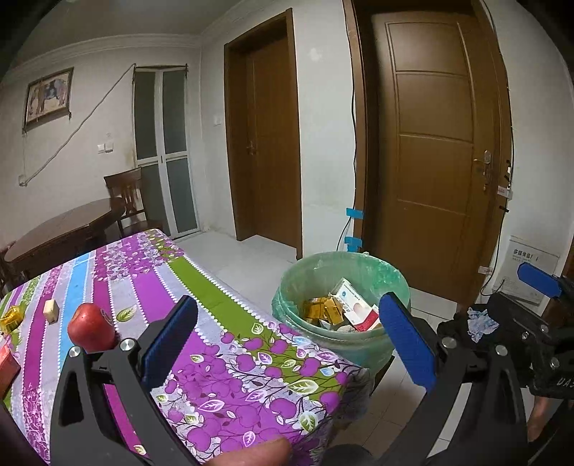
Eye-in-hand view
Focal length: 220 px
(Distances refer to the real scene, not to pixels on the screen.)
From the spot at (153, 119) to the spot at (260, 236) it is 1.8 m.
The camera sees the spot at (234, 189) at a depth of 2.1 m.
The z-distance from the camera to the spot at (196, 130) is 2.1 m.
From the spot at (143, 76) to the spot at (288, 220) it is 2.2 m.
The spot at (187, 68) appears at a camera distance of 1.7 m.
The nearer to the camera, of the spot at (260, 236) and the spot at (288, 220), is the spot at (288, 220).
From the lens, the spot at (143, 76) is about 1.4 m away.
